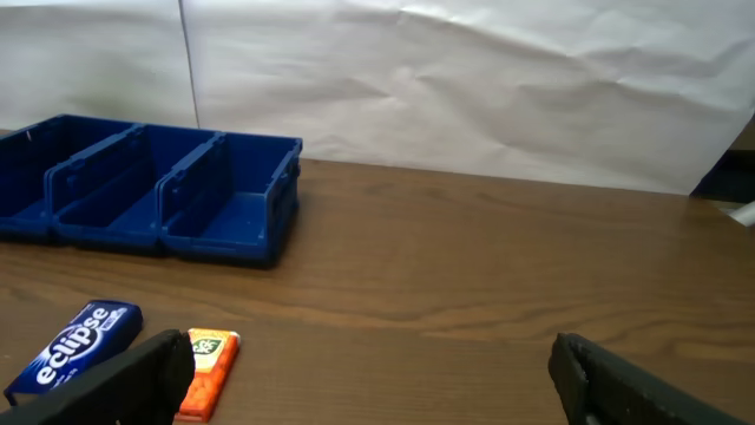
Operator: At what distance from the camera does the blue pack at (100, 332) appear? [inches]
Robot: 10.3
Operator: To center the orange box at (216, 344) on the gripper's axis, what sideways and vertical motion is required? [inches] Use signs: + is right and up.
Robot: [-4.5, -5.3]
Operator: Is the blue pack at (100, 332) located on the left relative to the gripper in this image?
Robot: yes
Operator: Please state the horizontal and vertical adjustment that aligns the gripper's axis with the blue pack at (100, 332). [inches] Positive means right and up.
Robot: [-7.5, -4.7]
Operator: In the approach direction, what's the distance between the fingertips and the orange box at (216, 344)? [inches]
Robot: 4.8
